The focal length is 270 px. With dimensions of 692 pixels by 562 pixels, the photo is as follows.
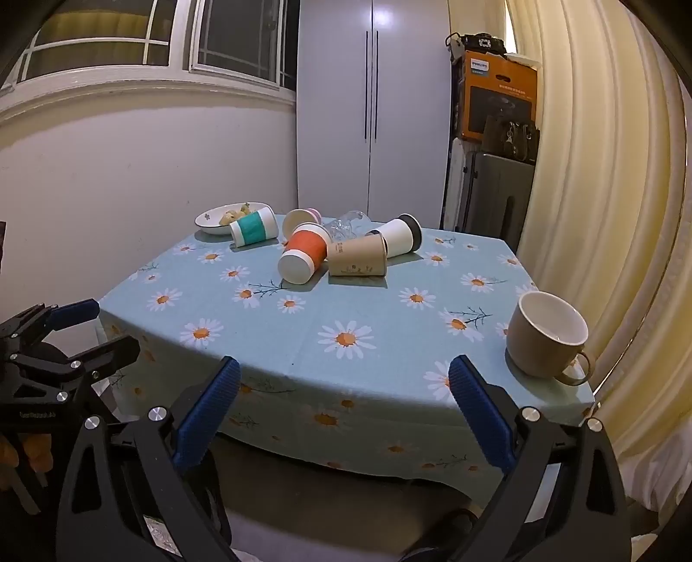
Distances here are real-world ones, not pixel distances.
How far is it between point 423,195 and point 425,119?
50.6 cm

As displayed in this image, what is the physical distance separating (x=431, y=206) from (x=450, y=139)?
0.466m

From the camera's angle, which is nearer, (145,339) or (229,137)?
(145,339)

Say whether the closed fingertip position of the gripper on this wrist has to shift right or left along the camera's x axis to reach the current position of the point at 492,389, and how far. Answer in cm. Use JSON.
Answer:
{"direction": "right", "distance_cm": 5.4}

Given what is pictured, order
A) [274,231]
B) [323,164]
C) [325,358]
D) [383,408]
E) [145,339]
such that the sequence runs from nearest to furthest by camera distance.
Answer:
1. [383,408]
2. [325,358]
3. [145,339]
4. [274,231]
5. [323,164]

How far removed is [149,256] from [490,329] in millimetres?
945

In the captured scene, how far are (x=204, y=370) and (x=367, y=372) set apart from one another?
200 mm

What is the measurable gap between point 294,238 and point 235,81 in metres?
1.062

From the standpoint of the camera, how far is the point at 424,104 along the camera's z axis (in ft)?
4.203

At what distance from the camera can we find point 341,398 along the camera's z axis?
0.246 m

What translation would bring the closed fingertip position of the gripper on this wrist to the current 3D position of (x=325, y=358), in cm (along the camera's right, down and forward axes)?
(-1.9, 3.9, 14.8)

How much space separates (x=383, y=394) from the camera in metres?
0.239

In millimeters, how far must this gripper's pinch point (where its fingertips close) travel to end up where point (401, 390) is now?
140

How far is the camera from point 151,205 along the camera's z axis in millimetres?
677

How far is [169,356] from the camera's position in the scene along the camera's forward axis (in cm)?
29.8

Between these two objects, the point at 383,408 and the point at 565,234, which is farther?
the point at 565,234

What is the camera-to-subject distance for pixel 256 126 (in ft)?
3.806

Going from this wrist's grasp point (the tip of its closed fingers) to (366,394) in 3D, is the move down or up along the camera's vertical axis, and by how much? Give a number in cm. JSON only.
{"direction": "down", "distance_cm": 6.7}

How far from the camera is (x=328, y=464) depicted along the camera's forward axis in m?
0.362

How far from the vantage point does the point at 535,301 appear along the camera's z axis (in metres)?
0.264

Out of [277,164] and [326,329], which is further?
[277,164]

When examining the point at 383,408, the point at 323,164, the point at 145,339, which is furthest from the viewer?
the point at 323,164

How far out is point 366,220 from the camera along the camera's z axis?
48.7 cm

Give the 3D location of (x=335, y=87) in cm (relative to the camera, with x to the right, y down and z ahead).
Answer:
(-4.3, -126.8, 134.1)

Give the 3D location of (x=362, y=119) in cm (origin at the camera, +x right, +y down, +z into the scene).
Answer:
(12.4, -105.1, 142.9)

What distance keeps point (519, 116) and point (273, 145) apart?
4.611ft

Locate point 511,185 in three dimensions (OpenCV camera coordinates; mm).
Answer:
(785, -474, 984)
